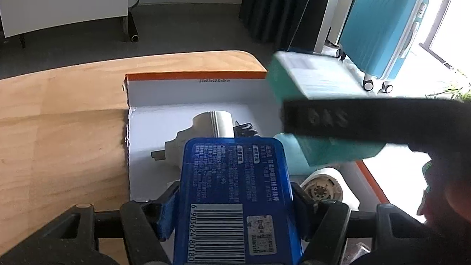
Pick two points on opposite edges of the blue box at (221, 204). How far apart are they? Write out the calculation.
True size ≈ 5.3 cm
Edge pixels: (178, 206), (292, 203)
Size in pixels = sqrt((292 - 178)^2 + (206 - 203)^2) = 114 px
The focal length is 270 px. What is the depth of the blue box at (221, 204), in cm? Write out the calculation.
Distance from the camera = focal length * true size / size in pixels = 270 * 5.3 / 114 = 12.6 cm
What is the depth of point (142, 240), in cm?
7.3
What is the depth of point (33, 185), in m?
0.208
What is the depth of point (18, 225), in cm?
17.4
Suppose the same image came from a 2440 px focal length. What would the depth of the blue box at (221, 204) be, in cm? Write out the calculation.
Distance from the camera = focal length * true size / size in pixels = 2440 * 5.3 / 114 = 113.4 cm
